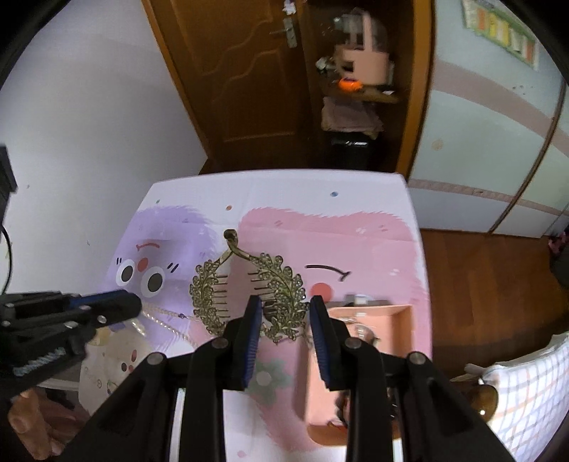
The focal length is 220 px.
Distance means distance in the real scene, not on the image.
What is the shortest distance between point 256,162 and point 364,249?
59.19 inches

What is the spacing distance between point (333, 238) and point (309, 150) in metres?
1.317

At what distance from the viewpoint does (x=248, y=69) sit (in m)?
0.980

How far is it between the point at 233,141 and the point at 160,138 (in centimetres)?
57.5

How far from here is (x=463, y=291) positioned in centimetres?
84.4

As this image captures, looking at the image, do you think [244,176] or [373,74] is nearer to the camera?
[244,176]

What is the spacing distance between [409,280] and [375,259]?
0.068 metres

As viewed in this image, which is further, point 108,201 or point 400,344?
point 108,201

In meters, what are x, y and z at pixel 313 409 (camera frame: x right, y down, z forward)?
(0.037, 0.214, 0.223)

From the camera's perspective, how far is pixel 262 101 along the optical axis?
3.869ft

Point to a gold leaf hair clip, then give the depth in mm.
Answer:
(245, 288), 336 mm

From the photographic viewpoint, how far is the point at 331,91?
62.3 centimetres

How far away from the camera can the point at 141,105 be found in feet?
2.743

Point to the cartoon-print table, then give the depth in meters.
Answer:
[373,199], 0.394 meters

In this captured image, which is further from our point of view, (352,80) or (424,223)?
(424,223)

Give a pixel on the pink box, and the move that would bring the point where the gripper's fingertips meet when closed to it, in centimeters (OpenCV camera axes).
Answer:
(402, 341), offset (15.7, 9.5, 11.3)

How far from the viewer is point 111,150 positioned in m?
0.739

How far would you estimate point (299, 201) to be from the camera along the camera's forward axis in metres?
0.417

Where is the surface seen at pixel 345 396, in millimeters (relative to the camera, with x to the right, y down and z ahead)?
(77, 196, 222)

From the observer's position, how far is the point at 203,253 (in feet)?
1.263
